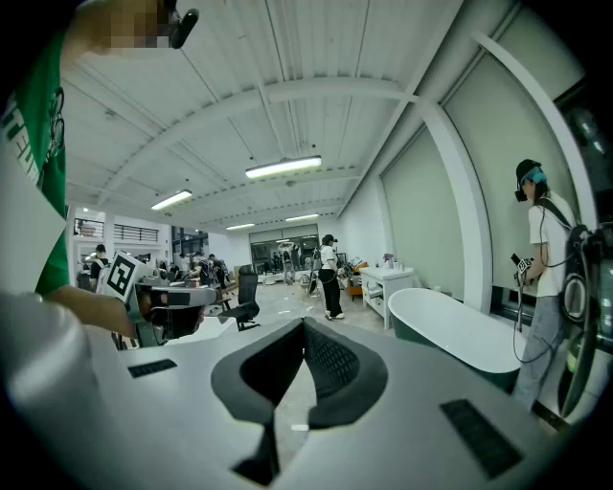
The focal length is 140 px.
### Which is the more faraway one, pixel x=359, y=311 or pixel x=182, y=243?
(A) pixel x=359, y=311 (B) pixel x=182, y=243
(B) pixel x=182, y=243

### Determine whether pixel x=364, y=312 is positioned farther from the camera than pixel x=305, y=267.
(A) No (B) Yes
(A) No

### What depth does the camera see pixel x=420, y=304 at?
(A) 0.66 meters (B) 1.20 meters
(B) 1.20 meters

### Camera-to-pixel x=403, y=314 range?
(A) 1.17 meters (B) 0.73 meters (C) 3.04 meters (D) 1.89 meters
(A) 1.17 meters

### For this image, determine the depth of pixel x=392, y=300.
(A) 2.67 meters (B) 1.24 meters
(B) 1.24 meters

